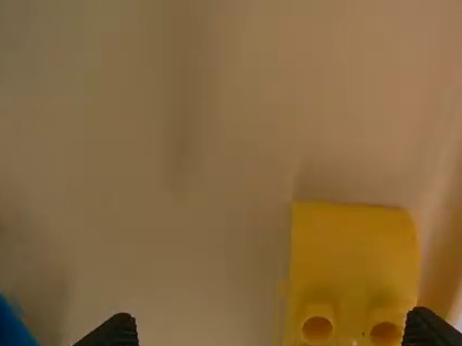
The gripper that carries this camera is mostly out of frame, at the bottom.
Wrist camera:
jaw tips to the yellow block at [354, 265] forward along the gripper's pointing direction ... 0.016 meters
horizontal and vertical TCP correction for the yellow block ... right: 0.020 meters and up: 0.007 meters
